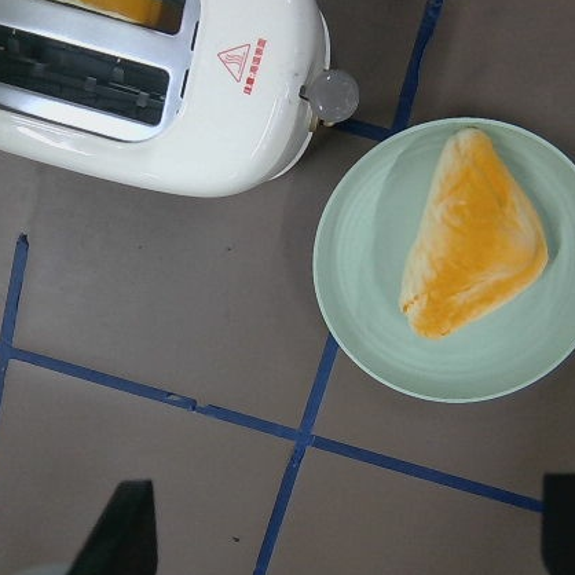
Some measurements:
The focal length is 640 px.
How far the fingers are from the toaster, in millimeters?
195 mm.
